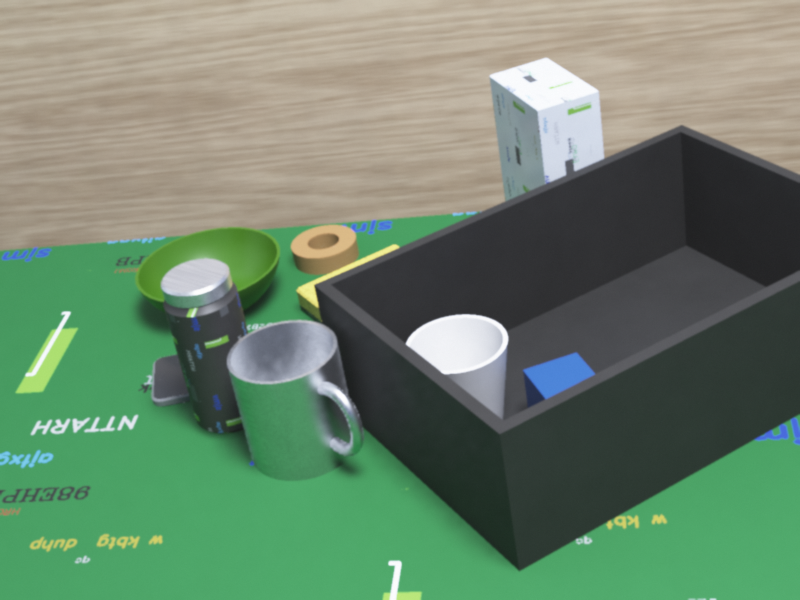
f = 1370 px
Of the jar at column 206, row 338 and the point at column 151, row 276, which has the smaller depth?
The jar at column 206, row 338.
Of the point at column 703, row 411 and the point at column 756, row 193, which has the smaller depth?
The point at column 703, row 411.
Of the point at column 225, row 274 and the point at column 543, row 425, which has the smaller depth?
The point at column 543, row 425.
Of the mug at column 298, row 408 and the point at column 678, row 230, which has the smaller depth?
The mug at column 298, row 408.
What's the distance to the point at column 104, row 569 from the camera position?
1.017 m.
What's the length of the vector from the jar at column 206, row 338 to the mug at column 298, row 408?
0.103 m.
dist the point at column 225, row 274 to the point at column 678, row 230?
0.437 m.
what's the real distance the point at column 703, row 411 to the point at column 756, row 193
0.257 m.
